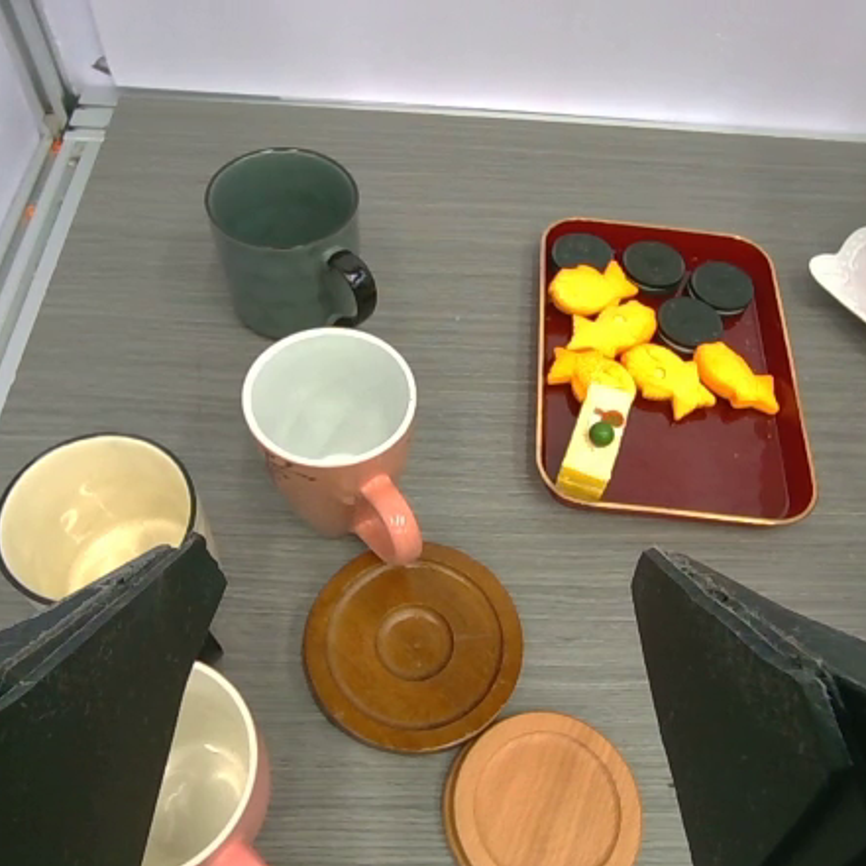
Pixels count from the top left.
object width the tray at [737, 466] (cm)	16.8
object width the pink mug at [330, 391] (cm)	6.5
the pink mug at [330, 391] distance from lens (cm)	41.2
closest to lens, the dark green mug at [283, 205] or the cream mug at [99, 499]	cream mug
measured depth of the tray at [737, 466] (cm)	47.7
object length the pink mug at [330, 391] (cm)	10.9
